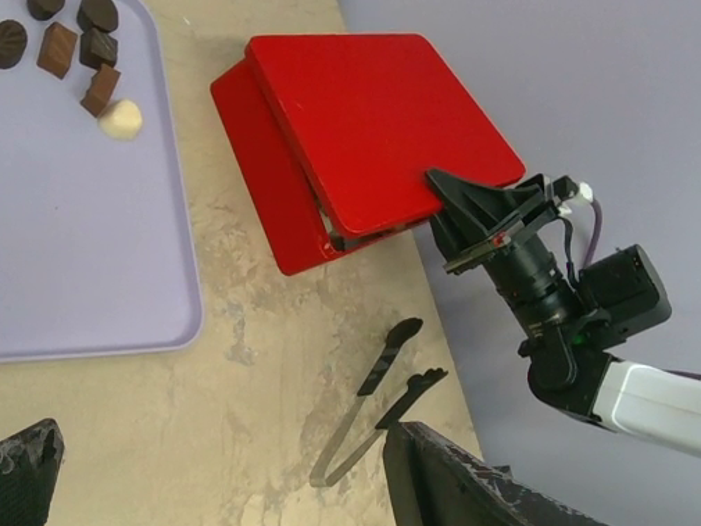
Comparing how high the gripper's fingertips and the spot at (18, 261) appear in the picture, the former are lower.
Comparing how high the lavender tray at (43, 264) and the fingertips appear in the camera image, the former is higher.
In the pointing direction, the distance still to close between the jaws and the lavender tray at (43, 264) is 22 centimeters.
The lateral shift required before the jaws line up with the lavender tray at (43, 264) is 14 centimeters left.
